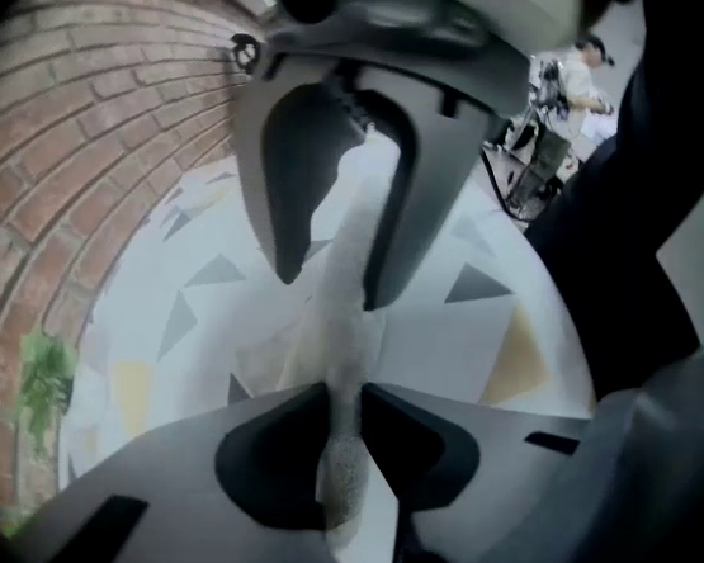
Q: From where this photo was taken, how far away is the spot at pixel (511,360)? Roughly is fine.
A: Somewhere near 5 in.
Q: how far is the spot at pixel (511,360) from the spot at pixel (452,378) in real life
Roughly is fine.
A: roughly 2 in
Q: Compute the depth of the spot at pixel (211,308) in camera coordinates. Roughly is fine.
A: 6 in, roughly.
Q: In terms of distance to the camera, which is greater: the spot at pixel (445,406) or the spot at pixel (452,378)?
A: The farther one is the spot at pixel (452,378).
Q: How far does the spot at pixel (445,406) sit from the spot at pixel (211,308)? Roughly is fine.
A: The distance is about 7 in.
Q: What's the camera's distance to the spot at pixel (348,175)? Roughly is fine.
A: About 11 in.
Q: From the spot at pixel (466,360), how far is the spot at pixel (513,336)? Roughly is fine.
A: That's roughly 2 in.
